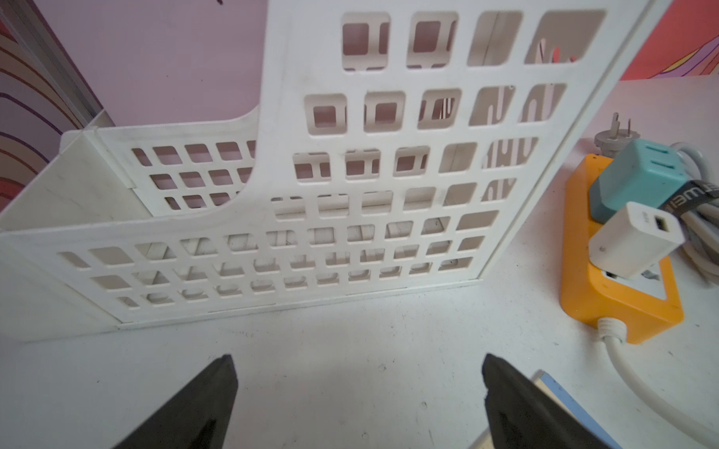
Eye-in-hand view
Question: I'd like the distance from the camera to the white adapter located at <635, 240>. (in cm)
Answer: 15.6

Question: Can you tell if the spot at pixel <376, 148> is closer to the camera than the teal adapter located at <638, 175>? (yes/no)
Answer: yes

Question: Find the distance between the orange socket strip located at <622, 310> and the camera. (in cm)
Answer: 16.2

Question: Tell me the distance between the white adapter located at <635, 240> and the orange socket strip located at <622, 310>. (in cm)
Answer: 4.1

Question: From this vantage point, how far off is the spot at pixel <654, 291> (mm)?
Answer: 164

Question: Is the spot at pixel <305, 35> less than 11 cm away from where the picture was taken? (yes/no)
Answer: yes

